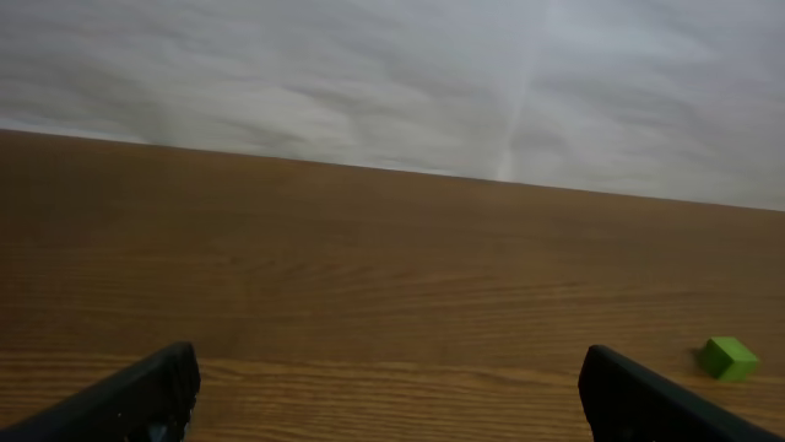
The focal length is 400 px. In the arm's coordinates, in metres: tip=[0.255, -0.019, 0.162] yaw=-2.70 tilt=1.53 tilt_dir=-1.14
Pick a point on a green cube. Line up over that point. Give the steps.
Green cube: at (726, 360)
Spot straight below the gripper: below the image
Offset right in the image ≈ 0.310 m
Offset up in the image ≈ 0.191 m
Image right, in the arm's axes = (cos(yaw), sin(yaw)) = (cos(-2.70), sin(-2.70)) = (-0.904, -0.427)
Image up, in the arm's axes = (-sin(yaw), cos(yaw)) = (0.427, -0.904)
Move = offset right × image right + offset up × image up = 0.310 × (-0.904, -0.427) + 0.191 × (0.427, -0.904) = (-0.199, -0.305) m
New position = tip + move = (0.255, -0.019) + (-0.199, -0.305) = (0.056, -0.324) m
Length of the move = √((-0.199)² + (-0.305)²) = 0.364 m
Lined up before the move (within 0.02 m)? 0.364 ≥ 0.02, so no
